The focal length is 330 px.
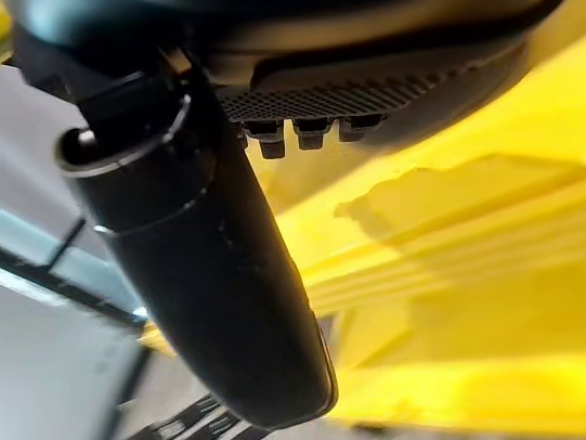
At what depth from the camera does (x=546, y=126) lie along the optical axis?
0.16 meters

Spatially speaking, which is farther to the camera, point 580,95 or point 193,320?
point 580,95

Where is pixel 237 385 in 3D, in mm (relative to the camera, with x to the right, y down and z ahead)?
(-12, 36, 68)

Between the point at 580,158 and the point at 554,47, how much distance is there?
0.08m

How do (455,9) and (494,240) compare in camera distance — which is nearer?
(455,9)

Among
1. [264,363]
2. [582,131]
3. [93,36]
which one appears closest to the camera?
[93,36]

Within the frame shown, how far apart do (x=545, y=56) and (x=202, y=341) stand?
219mm

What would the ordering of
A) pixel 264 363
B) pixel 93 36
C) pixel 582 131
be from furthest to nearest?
pixel 582 131 → pixel 264 363 → pixel 93 36

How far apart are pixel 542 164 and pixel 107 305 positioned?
71.2 cm

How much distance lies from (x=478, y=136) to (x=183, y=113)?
18.2 centimetres

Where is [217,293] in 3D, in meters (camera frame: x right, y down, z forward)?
(-0.014, 0.013, 0.059)

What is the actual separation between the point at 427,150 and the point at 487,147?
0.120 ft

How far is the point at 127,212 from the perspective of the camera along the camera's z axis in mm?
51

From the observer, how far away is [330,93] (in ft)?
0.22

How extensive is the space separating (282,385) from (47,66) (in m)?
0.07

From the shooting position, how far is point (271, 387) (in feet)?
0.23

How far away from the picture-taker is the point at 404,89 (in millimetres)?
66

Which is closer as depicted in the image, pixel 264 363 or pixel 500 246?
pixel 264 363

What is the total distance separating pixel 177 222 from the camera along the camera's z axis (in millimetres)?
53

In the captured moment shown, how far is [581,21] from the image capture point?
0.568 ft

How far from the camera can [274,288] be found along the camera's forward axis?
0.06m

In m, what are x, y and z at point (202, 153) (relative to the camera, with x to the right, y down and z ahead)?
(-0.015, -0.011, 0.053)

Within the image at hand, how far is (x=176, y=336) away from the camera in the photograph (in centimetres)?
6.2
